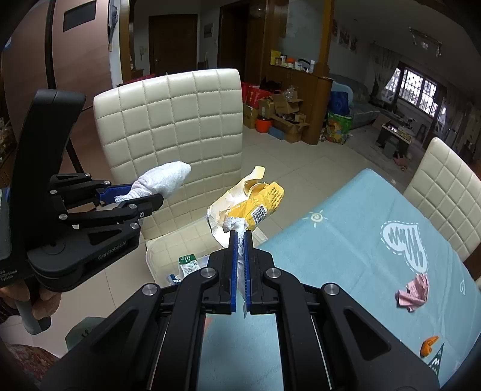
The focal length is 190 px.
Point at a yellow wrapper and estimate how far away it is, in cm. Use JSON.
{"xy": [264, 198], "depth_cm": 15.6}
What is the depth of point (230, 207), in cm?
14.9
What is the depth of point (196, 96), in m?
0.412
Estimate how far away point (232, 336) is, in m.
0.175
